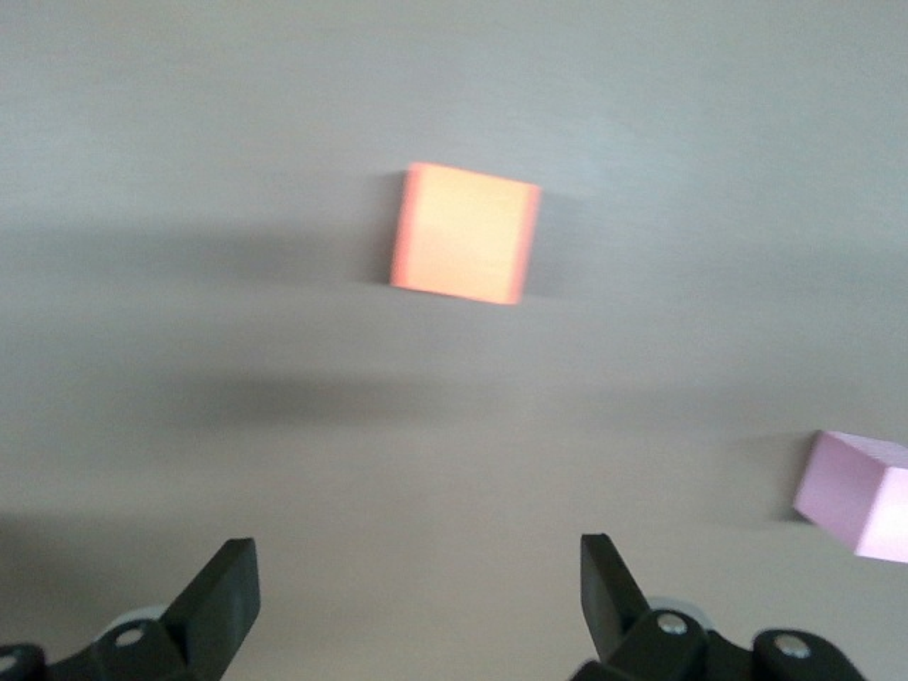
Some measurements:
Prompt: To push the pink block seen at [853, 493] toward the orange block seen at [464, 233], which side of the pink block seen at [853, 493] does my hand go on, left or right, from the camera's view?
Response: right

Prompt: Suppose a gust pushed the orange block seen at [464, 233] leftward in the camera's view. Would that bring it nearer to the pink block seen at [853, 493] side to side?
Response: no

